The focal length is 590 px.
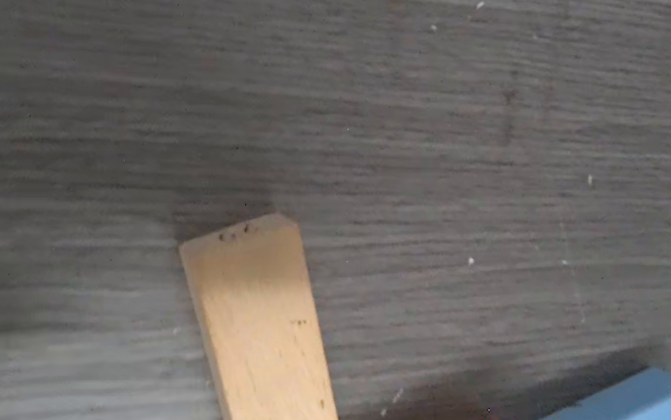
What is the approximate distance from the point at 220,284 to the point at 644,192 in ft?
0.454

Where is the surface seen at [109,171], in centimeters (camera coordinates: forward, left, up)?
(12.0, 4.9, 0.8)

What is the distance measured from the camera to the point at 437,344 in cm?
16.6

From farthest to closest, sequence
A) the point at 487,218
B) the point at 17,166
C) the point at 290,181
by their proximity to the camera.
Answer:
the point at 487,218, the point at 290,181, the point at 17,166

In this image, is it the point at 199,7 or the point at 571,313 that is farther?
the point at 571,313

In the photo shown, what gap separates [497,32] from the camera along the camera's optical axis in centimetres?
16.0

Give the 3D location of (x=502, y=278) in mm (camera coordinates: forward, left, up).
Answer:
(173, -46, -19)

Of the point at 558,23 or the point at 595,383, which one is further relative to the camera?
the point at 595,383

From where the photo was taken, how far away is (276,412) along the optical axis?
0.130 m

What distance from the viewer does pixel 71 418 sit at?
123mm

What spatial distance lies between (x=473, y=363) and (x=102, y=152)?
116mm

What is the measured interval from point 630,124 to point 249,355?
5.16 inches

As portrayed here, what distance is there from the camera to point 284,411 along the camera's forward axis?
13.1 centimetres

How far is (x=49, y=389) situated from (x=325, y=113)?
0.283 feet

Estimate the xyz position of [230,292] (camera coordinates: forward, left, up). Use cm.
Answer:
(12.2, 2.3, -1.6)

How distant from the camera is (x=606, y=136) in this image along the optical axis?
18.2 cm

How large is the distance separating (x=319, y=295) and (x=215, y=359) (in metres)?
0.033

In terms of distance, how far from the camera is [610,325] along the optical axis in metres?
0.194

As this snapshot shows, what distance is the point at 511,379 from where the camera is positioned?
0.590 ft

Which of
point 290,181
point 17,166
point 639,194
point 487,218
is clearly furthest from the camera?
point 639,194

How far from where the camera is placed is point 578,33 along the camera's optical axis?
171 mm

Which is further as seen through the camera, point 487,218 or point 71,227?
point 487,218

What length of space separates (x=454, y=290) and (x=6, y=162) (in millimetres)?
116
